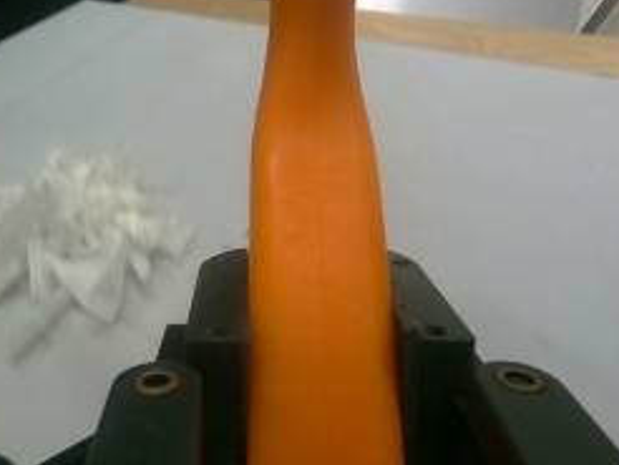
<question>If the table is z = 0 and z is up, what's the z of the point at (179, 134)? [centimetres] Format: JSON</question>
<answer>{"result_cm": 0.0}</answer>
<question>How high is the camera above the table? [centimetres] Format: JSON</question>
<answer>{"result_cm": 18.6}</answer>
